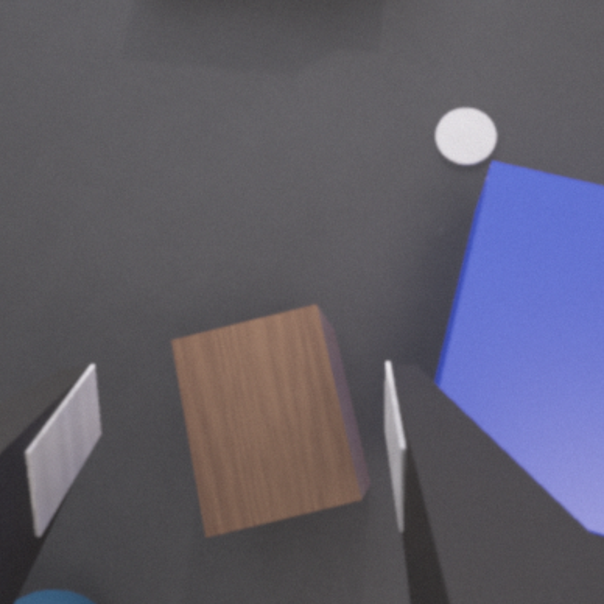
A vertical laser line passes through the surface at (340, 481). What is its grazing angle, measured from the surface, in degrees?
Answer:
90
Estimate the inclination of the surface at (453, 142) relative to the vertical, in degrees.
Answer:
90
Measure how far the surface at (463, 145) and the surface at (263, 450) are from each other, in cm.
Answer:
13.2
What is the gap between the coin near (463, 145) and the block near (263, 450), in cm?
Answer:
7.4
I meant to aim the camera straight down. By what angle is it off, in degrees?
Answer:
12
